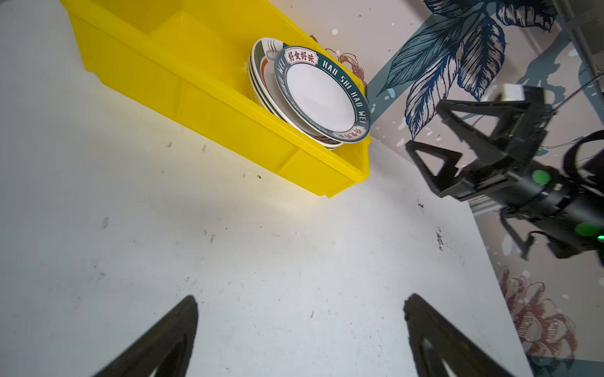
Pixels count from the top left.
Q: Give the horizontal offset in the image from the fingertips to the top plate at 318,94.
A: 0.036 metres to the right
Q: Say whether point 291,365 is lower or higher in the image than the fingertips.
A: lower
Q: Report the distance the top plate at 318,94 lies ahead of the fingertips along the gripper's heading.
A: 0.328 metres
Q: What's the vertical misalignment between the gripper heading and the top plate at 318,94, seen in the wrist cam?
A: 0.053 metres up
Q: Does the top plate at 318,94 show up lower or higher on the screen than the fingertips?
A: higher
